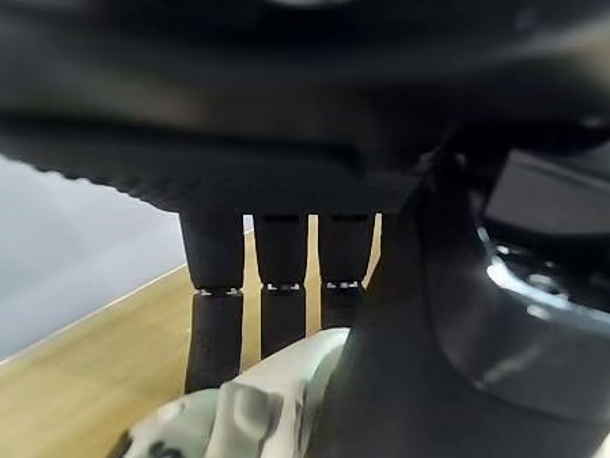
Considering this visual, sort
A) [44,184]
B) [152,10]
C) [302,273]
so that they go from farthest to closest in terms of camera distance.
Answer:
[44,184]
[302,273]
[152,10]

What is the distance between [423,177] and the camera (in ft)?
0.216

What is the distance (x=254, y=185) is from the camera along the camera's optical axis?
0.073 metres

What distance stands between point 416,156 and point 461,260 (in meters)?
0.018

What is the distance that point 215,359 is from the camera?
0.463ft

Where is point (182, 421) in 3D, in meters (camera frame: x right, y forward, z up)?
(-0.026, 0.087, -0.042)

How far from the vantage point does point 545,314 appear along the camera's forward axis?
48 millimetres

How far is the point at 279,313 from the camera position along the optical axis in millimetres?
154

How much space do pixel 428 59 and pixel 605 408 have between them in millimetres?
50

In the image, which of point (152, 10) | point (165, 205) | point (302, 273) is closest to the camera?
point (152, 10)

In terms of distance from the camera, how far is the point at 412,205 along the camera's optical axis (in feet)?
0.215

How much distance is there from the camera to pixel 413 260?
61 mm

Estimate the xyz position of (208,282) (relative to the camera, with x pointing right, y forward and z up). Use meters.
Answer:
(-0.034, 0.147, -0.019)

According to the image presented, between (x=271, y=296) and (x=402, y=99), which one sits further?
(x=271, y=296)

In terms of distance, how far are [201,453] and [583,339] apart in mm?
70

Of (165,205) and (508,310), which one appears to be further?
(165,205)

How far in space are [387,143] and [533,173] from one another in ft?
0.065

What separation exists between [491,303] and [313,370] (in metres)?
0.054

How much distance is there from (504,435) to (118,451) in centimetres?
8.5

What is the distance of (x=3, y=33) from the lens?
1.75 inches

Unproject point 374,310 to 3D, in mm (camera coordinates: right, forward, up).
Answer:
(12, 67, -14)

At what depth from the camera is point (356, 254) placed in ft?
0.439

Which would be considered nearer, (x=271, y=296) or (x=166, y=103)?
(x=166, y=103)
